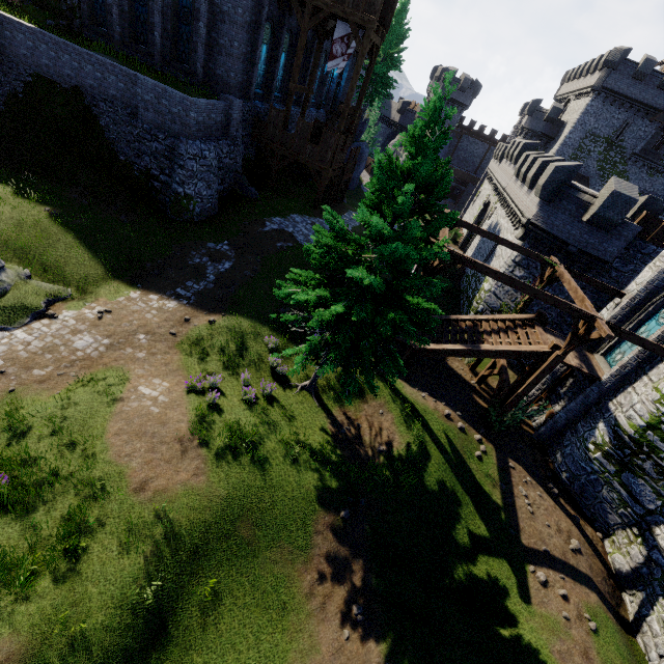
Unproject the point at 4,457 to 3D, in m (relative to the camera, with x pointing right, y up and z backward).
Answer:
(-9.03, -3.45, -9.16)

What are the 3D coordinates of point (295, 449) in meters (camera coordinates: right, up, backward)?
(-1.26, -4.03, -11.35)

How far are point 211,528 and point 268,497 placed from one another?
69.5 inches

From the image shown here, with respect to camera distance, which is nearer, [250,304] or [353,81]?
[250,304]

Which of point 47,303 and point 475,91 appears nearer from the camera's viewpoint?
point 47,303

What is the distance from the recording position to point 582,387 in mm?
16188

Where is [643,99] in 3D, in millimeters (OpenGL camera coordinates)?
(36301, 27120, -38656)

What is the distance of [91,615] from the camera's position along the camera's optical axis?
710 cm

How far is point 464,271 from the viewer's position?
3244cm

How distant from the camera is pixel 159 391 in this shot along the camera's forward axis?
1214 cm

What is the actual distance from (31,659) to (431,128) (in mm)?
13598

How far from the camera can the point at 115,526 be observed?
8141mm

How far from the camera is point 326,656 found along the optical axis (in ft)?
27.9

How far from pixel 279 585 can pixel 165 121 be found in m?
22.3

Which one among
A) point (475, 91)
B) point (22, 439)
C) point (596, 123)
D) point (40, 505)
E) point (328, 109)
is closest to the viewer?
point (40, 505)

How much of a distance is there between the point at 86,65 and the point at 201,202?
9.24 m

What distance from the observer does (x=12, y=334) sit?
41.5 feet

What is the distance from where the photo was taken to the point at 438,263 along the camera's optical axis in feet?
39.2

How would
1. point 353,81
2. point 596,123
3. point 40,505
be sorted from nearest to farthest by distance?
point 40,505, point 353,81, point 596,123

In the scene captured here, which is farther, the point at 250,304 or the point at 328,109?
the point at 328,109

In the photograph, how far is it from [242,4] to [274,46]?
478cm

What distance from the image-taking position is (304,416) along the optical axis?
1334 cm

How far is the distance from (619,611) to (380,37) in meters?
31.0
